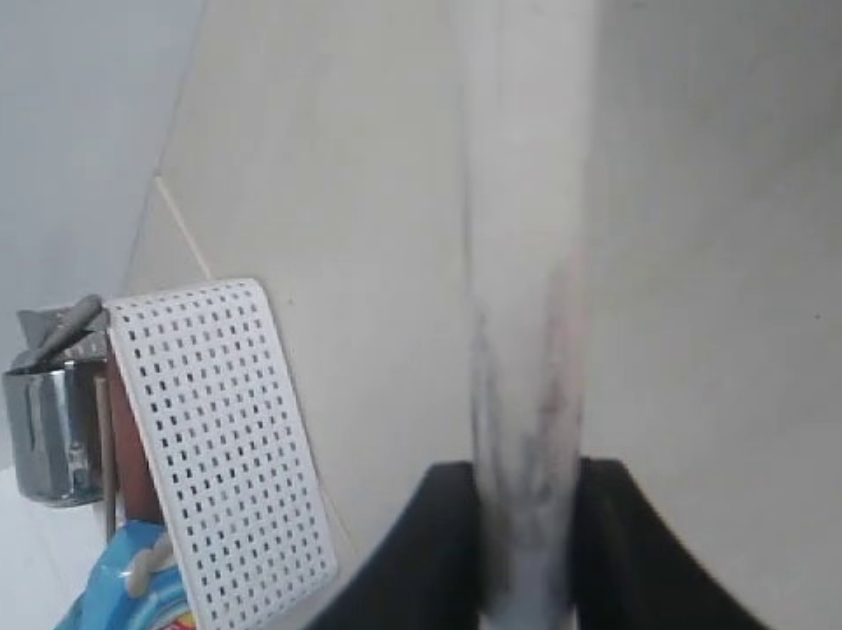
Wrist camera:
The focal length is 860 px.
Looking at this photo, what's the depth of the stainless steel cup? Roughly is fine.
51 cm.
